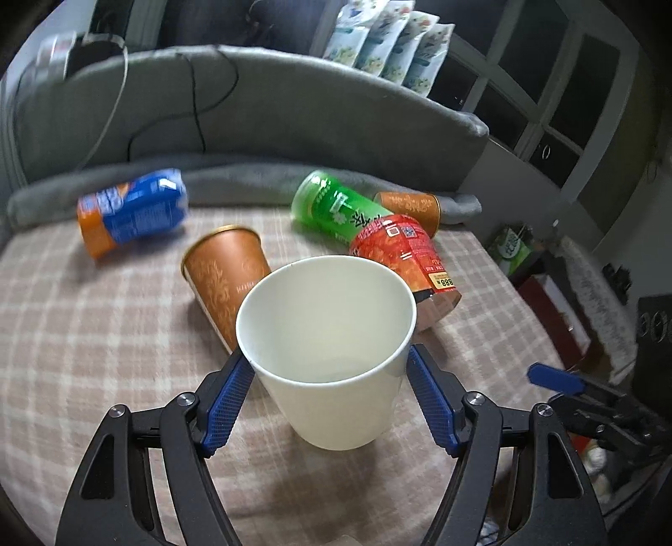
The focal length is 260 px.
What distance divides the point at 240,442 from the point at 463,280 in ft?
1.13

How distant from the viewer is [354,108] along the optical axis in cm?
30.3

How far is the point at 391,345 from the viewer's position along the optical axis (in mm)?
127

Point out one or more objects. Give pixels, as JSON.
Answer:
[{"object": "blanket", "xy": [105, 336]}]

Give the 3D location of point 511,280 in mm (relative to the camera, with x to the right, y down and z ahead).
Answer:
(555, 3, 655)

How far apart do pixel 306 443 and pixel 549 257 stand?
104.4 centimetres

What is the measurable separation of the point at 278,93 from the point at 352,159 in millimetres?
156

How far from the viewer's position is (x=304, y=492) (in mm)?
131

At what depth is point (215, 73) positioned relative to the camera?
20.9 centimetres

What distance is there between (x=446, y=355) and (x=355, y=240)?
15.2cm

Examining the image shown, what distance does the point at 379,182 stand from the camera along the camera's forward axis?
0.36 m

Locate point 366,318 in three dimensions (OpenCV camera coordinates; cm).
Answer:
(1.9, 2.1, 13.7)

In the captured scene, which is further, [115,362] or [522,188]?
[522,188]

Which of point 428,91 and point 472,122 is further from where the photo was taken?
point 428,91

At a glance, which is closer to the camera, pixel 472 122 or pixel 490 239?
pixel 472 122

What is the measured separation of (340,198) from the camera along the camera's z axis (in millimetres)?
280

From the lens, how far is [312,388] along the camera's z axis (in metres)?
0.08

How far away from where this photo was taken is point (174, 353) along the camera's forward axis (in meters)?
0.17
